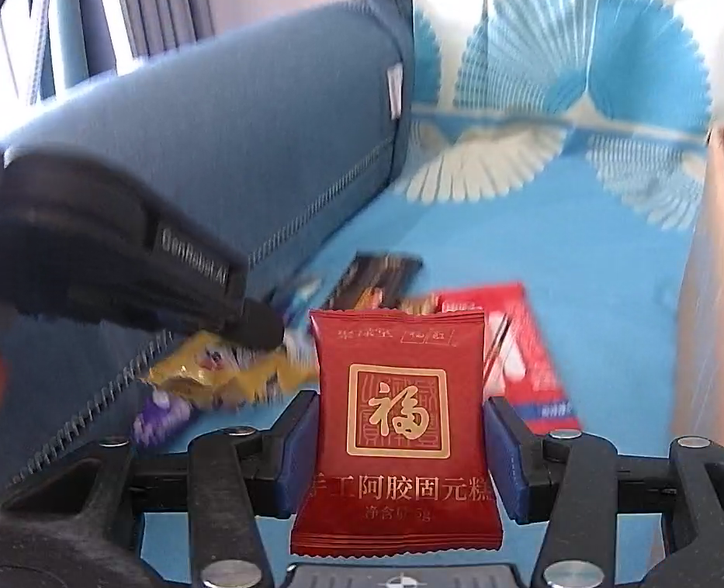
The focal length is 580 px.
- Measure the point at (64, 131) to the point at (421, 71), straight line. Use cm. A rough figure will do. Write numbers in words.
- Forty-one centimetres
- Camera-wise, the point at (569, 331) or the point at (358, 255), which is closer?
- The point at (569, 331)
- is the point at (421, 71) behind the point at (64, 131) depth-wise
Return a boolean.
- True
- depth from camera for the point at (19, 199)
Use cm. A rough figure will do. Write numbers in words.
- Eleven centimetres
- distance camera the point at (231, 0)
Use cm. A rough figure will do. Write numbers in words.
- Ninety-two centimetres
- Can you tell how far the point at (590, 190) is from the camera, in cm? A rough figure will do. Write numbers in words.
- Forty-nine centimetres
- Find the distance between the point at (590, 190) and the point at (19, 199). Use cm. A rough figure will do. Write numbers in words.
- Forty-eight centimetres
